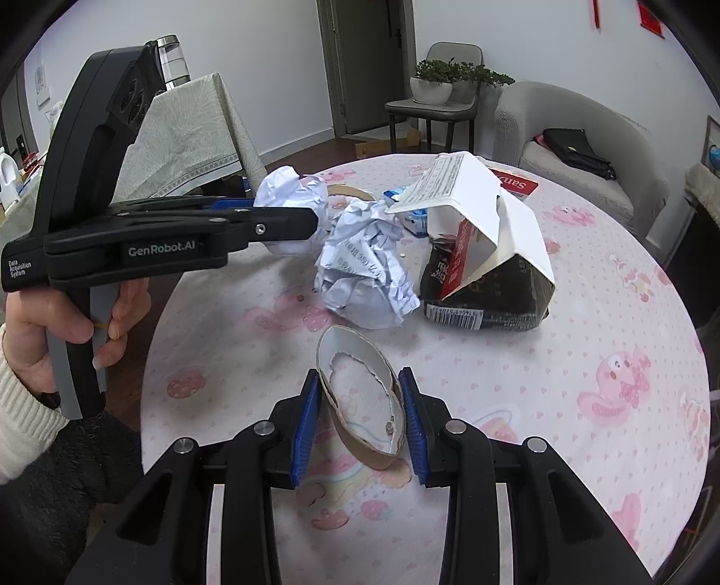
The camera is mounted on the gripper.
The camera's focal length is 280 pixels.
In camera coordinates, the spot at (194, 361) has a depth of 5.8 inches.
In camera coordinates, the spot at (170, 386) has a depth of 5.3 inches.
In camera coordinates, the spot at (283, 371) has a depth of 5.5 inches.
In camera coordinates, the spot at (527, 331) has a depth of 5.5 inches.
